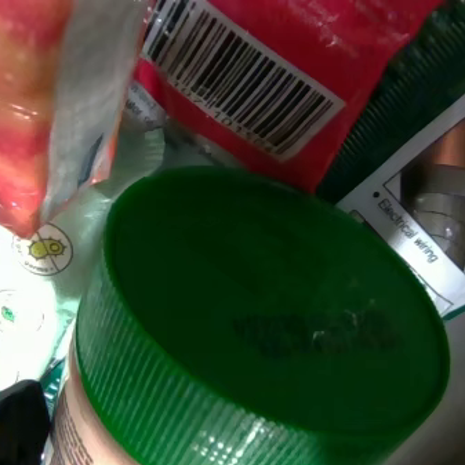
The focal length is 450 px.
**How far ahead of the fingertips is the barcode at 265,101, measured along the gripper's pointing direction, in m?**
The barcode at 265,101 is 0.017 meters ahead.

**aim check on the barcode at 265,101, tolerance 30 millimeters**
nope

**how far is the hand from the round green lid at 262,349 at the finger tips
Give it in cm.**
About 3.7 centimeters.

